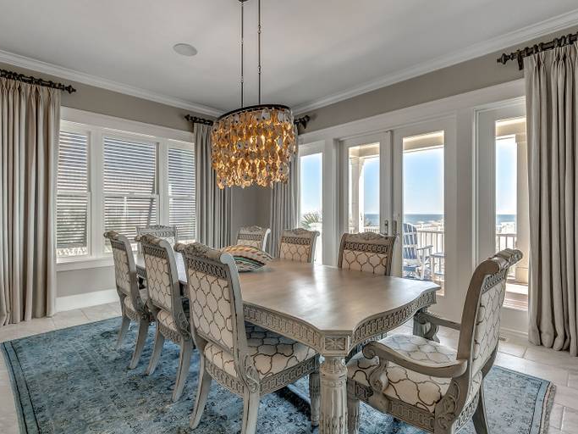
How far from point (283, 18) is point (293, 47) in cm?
48

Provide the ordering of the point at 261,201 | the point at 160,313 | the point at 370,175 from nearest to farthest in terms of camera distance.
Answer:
the point at 160,313, the point at 370,175, the point at 261,201

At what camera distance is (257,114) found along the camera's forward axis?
2.24 m

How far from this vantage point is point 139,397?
203 centimetres

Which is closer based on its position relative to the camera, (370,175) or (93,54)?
(93,54)

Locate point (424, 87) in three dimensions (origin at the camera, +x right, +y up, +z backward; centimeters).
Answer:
(148, 141, -345)

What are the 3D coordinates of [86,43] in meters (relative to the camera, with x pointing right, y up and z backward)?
(-1.90, 1.62, -3.07)

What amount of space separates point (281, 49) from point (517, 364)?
11.0ft

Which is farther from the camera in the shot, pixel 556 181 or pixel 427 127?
pixel 427 127

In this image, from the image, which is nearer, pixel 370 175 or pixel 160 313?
pixel 160 313

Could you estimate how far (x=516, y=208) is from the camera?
2.92m

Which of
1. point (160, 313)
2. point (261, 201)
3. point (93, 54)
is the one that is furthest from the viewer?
point (261, 201)

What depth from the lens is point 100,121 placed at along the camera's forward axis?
395cm

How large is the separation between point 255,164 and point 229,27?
1.34m

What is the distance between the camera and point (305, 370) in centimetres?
166

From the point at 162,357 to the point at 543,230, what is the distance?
3.27m

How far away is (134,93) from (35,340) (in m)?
2.97

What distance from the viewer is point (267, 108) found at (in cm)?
224

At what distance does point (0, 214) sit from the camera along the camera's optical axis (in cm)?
327

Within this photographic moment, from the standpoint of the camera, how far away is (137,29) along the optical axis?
110 inches

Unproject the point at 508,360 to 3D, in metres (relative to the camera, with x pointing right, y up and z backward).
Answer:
(1.70, -1.11, -2.44)

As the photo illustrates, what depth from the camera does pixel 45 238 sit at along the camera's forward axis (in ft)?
11.7

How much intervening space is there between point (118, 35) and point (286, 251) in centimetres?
248
